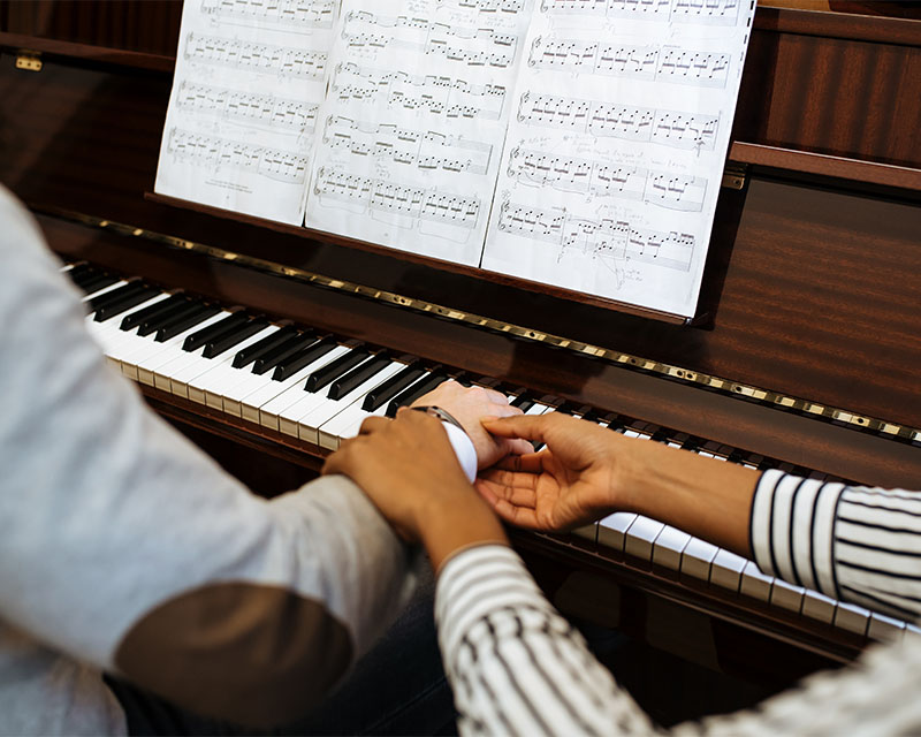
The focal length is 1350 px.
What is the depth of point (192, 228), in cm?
159.5
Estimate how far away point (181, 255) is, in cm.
160.5
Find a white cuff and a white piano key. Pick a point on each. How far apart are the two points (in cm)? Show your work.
White cuff: at (463, 449), depth ≈ 114.4 cm
White piano key: at (278, 387), depth ≈ 138.0 cm
Offset in the image plane ≈ 19.5 cm
Depth offset = 138.0 - 114.4 = 23.6 cm
Distance = √(offset in the image plane² + depth offset²) = √(19.5² + 23.6²) = 30.6 cm
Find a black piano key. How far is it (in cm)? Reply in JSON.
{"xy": [123, 303], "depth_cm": 155.4}
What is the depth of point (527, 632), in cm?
90.8
